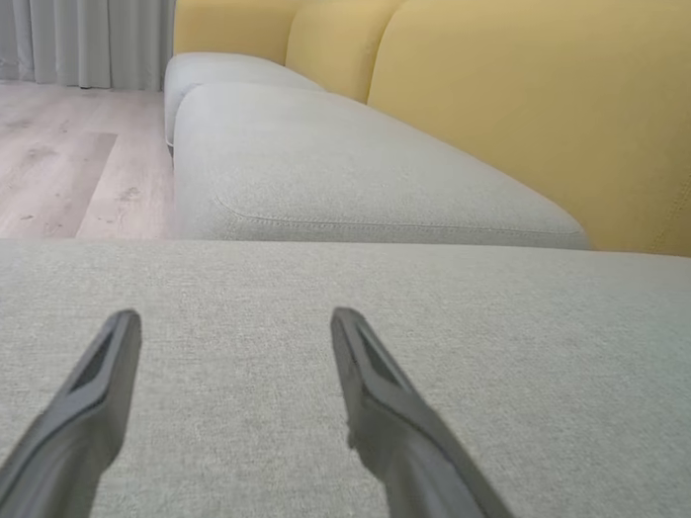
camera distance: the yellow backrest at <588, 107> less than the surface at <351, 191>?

no

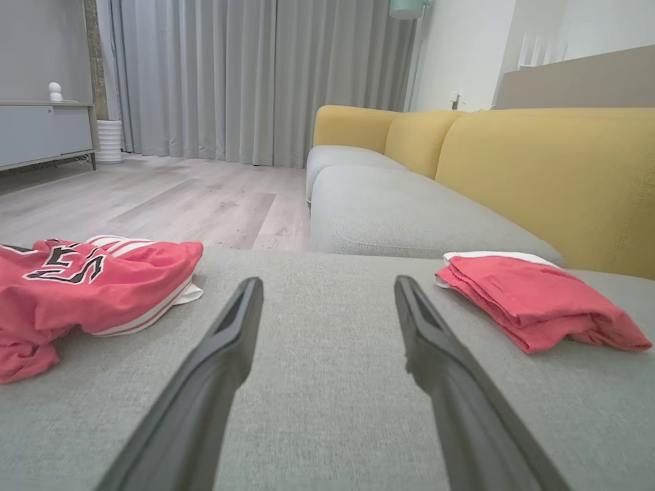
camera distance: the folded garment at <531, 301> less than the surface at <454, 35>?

yes

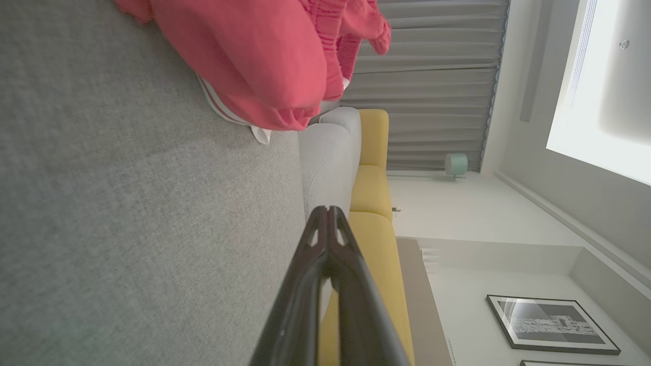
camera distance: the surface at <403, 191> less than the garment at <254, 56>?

no

